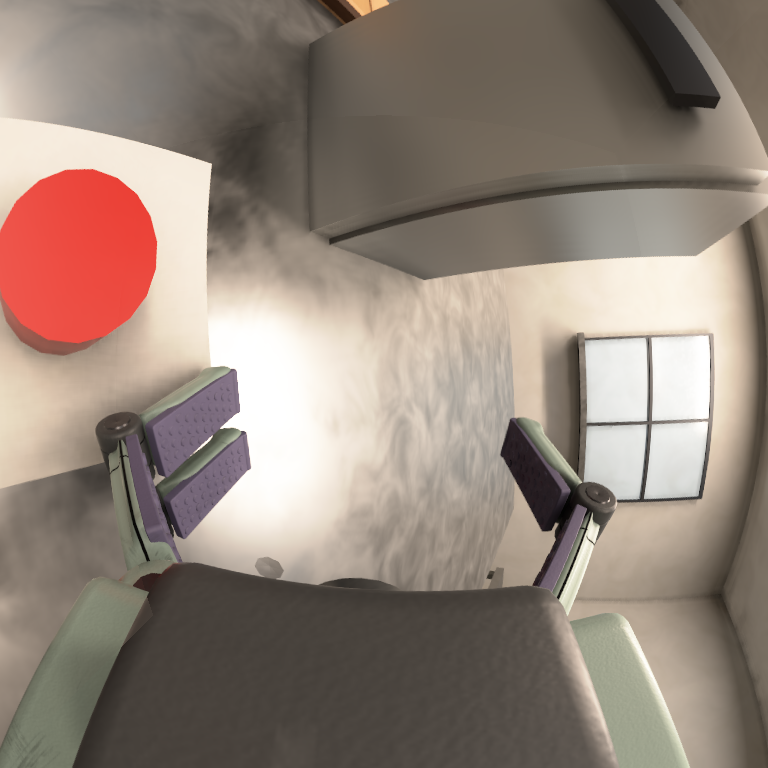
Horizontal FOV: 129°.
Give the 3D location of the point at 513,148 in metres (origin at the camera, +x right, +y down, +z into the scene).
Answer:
(0.070, -0.127, 0.145)

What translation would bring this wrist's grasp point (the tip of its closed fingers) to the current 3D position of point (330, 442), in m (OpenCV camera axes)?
(-0.031, 0.022, 0.100)

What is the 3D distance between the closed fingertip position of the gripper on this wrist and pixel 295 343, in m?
0.10

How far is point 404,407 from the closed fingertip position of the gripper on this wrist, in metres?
0.20

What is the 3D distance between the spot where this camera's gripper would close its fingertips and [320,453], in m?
0.10

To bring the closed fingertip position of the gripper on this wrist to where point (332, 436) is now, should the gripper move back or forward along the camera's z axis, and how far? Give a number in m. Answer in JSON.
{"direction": "forward", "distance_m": 0.102}

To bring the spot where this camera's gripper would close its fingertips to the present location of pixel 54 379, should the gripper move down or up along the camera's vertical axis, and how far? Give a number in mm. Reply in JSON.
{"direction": "up", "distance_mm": 20}

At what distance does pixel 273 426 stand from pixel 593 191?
22.8cm

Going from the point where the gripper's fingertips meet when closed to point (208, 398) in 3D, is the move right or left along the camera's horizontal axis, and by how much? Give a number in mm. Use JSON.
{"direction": "left", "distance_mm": 52}

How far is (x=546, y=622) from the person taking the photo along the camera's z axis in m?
0.02

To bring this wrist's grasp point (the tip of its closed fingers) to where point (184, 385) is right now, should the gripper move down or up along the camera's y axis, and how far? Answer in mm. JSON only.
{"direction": "up", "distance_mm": 18}

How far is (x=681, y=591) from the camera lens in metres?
1.93

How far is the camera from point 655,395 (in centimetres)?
203.9

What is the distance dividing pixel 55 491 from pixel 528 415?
9.399ft

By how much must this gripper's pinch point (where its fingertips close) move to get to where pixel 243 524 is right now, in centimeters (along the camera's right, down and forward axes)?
(-6.9, 5.7, 3.1)

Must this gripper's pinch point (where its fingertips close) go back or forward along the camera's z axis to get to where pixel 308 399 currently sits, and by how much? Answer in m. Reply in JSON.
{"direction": "forward", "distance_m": 0.083}

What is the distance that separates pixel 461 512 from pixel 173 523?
47.7 centimetres

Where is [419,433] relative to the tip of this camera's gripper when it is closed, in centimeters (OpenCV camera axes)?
(4.4, 3.5, 23.1)

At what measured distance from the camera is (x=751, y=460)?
5.274 feet

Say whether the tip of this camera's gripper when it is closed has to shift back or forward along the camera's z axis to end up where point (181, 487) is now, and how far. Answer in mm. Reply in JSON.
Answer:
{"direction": "back", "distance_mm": 38}
